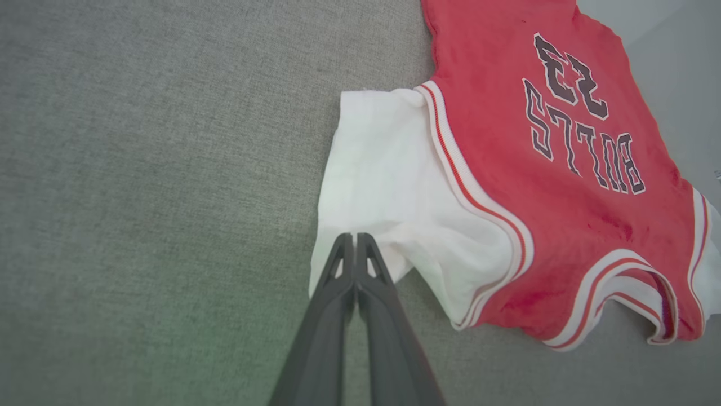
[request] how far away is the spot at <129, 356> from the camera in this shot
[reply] 100 millimetres
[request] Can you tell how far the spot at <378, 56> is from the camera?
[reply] 170 millimetres
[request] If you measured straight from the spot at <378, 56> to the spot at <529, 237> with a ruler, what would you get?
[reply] 134 millimetres
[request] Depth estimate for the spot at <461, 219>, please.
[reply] 139 millimetres
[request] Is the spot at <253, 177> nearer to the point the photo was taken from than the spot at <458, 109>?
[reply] yes
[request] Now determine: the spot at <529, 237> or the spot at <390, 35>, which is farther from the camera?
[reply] the spot at <390, 35>
